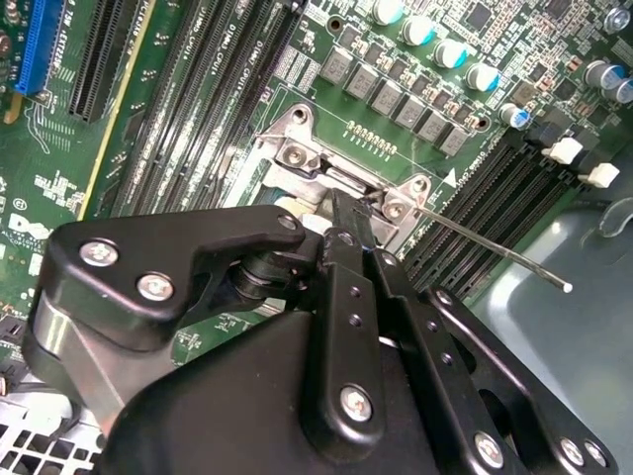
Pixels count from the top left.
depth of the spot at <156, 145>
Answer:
approximately 146 millimetres
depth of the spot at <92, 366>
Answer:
approximately 63 millimetres
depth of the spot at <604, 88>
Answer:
approximately 135 millimetres
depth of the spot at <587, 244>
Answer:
approximately 159 millimetres
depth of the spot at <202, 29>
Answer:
approximately 128 millimetres
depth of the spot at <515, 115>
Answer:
approximately 138 millimetres
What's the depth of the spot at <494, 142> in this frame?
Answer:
approximately 151 millimetres
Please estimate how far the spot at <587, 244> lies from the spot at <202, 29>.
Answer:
approximately 168 millimetres
